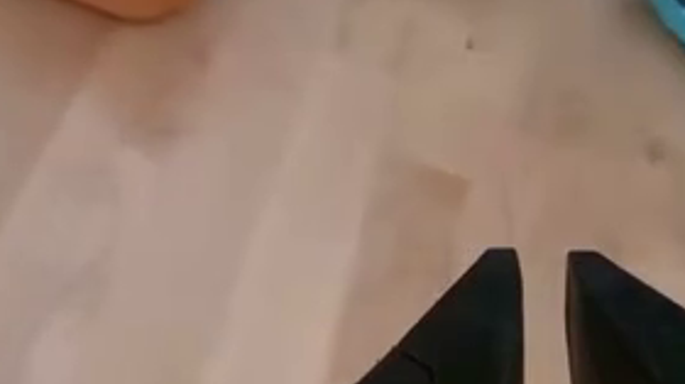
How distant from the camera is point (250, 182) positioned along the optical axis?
1.253ft

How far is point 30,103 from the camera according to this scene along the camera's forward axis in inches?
14.71

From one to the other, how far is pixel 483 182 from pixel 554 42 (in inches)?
4.94

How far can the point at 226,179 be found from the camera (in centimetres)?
37.9

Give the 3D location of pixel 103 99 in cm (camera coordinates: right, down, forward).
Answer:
(-10.7, -4.3, 38.5)

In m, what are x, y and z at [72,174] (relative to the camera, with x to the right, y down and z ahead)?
(-0.113, -0.008, 0.362)

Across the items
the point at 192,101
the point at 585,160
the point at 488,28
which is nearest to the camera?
the point at 192,101

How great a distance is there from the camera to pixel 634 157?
1.489 ft

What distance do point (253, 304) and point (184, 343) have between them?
3.2cm

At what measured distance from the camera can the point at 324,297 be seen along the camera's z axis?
363 mm

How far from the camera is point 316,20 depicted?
0.441 metres

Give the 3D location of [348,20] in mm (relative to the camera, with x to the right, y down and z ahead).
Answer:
(4, -96, 447)

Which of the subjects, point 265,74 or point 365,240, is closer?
point 365,240

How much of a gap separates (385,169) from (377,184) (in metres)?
0.010

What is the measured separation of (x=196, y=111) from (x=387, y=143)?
9.5 centimetres

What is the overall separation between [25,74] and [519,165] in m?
0.245

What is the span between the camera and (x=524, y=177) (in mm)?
425

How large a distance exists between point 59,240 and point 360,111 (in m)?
0.154

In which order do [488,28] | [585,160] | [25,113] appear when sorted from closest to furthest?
[25,113] → [585,160] → [488,28]

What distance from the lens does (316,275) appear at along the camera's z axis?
36.8 cm

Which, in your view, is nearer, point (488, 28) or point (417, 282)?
point (417, 282)

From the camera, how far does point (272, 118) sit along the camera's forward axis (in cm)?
40.2

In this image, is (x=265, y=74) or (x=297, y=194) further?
(x=265, y=74)
